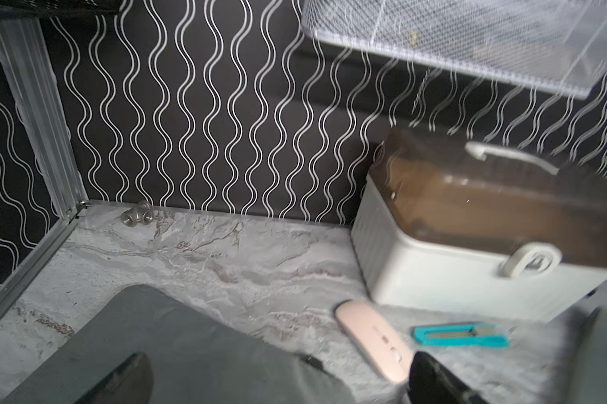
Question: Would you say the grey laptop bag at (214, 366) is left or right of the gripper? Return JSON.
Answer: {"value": "left"}

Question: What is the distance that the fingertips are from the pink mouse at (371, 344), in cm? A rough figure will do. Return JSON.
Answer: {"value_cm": 30}

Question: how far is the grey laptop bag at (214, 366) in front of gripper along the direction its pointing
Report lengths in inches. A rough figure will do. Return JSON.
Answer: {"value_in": 5}

